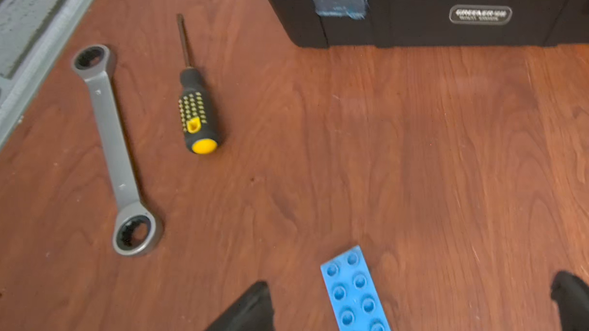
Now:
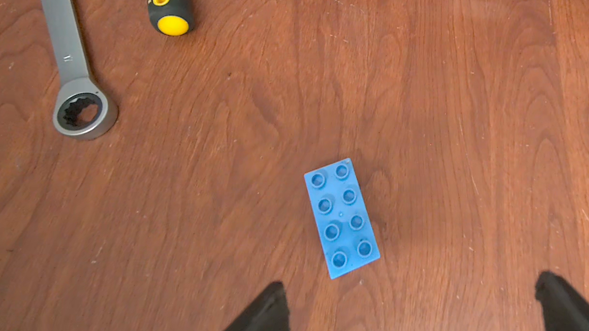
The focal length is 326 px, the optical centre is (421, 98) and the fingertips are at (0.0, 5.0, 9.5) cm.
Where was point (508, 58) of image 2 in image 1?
[494, 127]
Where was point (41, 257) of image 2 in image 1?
out of view
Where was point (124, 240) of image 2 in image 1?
out of view
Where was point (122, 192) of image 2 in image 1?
[170, 300]
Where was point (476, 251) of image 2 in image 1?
[483, 320]
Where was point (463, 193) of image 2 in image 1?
[465, 263]
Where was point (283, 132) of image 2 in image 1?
[300, 226]
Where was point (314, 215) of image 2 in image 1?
[331, 303]
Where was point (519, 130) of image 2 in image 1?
[512, 195]
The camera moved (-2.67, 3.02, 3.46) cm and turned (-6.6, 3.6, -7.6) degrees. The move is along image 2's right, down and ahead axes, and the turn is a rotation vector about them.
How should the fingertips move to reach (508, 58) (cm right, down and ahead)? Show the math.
Same point in image 1: (494, 127)
Lens distortion: small, but non-square pixels can throw off triangulation
Estimated depth ≈ 28.5 cm
Right of the camera ≈ 7.6 cm
Down from the camera ≈ -3.3 cm
Offset = (right, down, depth) - fingertips = (7.6, -3.3, 28.5) - (0.0, 5.0, 9.5) = (7.6, -8.3, 19.0) cm
Would the fingertips close on that exact spot? no
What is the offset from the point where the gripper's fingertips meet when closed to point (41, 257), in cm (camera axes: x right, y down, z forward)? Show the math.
Same point in image 1: out of view, so can't triangulate
Estimated depth ≈ 19.3 cm
Right of the camera ≈ -22.6 cm
Down from the camera ≈ 8.8 cm
Offset = (right, down, depth) - fingertips = (-22.6, 8.8, 19.3) - (0.0, 5.0, 9.5) = (-22.6, 3.8, 9.8) cm
Would the fingertips close on that exact spot? no
